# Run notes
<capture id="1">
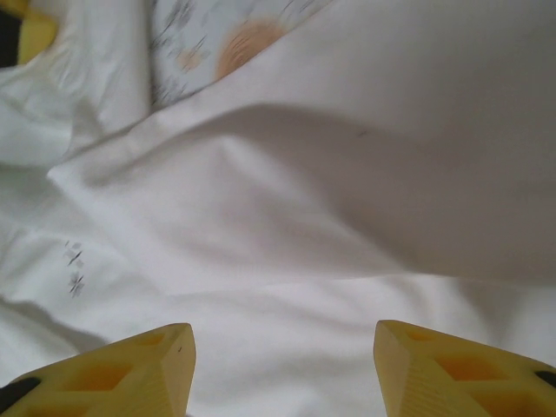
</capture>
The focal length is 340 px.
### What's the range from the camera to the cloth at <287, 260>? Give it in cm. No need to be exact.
15 centimeters.

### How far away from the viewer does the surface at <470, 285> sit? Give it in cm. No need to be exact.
13 centimeters.

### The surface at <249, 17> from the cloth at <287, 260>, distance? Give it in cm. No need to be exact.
12 centimeters.

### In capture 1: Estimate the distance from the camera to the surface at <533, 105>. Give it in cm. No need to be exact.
12 centimeters.

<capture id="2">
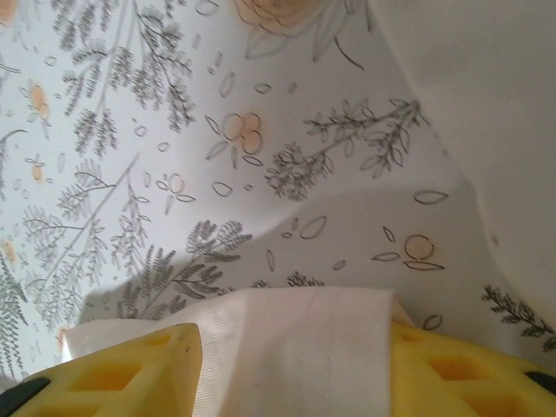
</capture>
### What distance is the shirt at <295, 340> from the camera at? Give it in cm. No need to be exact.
10 centimeters.

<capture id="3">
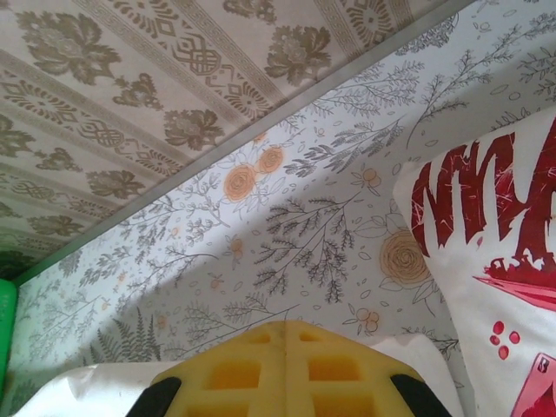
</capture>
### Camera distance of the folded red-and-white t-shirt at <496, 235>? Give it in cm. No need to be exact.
15 centimeters.

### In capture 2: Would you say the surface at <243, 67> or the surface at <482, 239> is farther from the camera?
The surface at <243, 67>.

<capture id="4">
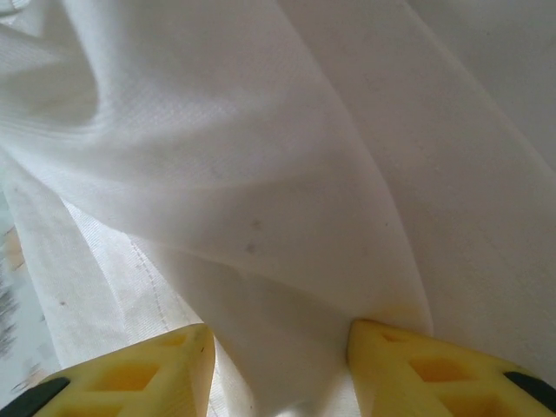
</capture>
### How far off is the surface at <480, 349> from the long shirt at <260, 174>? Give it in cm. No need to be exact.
8 centimeters.

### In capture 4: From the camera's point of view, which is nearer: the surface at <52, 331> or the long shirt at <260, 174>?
The long shirt at <260, 174>.

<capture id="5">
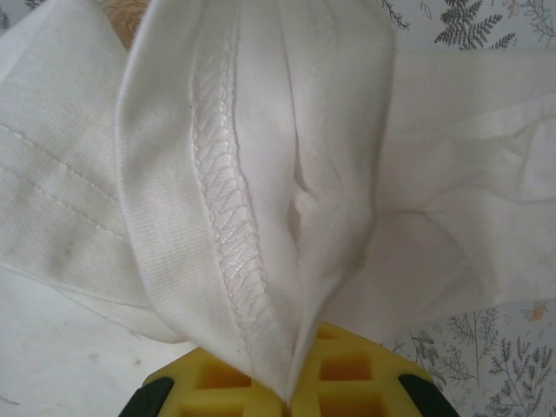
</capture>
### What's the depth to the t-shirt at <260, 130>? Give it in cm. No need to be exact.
8 centimeters.

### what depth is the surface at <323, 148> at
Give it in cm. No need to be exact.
9 centimeters.

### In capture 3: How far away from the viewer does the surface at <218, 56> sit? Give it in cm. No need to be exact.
31 centimeters.

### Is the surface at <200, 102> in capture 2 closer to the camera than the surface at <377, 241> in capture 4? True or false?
False.

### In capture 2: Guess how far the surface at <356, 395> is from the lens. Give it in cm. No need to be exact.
8 centimeters.

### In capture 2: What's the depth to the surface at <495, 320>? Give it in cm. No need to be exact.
9 centimeters.

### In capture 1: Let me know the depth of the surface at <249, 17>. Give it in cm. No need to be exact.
17 centimeters.

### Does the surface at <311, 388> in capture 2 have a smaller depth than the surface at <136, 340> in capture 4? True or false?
True.

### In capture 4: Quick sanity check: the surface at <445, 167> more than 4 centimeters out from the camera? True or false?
True.

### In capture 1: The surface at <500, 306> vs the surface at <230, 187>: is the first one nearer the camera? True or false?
True.

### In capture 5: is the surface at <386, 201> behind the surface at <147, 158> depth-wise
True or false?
True.

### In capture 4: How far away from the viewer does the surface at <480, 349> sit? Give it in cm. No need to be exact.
9 centimeters.

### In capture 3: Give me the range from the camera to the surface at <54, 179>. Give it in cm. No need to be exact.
41 centimeters.

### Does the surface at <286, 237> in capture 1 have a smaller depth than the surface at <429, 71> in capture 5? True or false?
True.

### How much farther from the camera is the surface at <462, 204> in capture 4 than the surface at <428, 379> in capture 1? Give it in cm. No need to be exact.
3 centimeters.

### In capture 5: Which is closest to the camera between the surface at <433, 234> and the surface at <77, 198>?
The surface at <77, 198>.

